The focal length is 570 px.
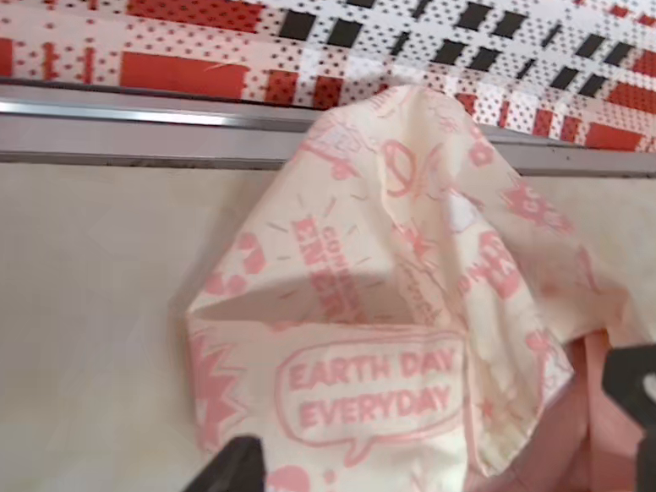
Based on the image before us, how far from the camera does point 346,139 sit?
0.30 metres

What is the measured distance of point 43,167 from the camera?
0.940 feet

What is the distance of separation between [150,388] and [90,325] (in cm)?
3.4

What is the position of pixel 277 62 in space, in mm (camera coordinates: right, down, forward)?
(-29, -109, 360)

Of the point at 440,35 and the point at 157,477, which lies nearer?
the point at 157,477

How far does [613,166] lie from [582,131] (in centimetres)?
3.9

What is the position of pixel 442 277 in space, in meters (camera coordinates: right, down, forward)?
(0.060, 0.014, 0.290)

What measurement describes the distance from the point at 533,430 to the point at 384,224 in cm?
11.6

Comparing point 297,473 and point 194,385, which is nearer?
point 297,473

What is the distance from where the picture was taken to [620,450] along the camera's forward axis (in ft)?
0.91

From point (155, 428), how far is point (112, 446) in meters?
0.01

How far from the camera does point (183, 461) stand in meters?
0.25

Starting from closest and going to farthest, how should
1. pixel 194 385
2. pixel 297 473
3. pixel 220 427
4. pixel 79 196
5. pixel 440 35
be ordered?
pixel 297 473 → pixel 220 427 → pixel 194 385 → pixel 79 196 → pixel 440 35

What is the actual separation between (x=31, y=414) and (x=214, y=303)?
2.77 inches

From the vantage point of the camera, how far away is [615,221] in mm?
404

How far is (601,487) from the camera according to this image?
10.95 inches

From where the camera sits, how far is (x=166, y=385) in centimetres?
26.2

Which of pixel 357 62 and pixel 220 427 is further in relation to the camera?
pixel 357 62

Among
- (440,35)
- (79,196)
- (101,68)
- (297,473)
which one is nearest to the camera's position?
(297,473)

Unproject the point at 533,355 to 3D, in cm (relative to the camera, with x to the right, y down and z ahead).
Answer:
(9.1, 4.4, 24.8)

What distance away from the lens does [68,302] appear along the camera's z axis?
0.27m

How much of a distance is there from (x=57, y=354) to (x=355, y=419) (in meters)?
0.12

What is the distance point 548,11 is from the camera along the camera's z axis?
14.01 inches
